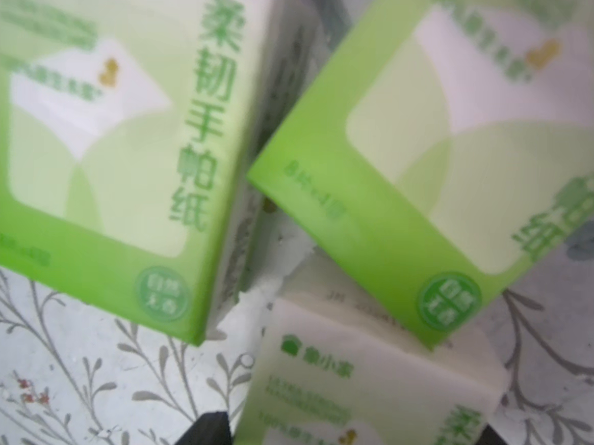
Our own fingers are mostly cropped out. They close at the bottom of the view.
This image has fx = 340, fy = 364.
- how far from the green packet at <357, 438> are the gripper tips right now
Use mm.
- approx. 20 mm
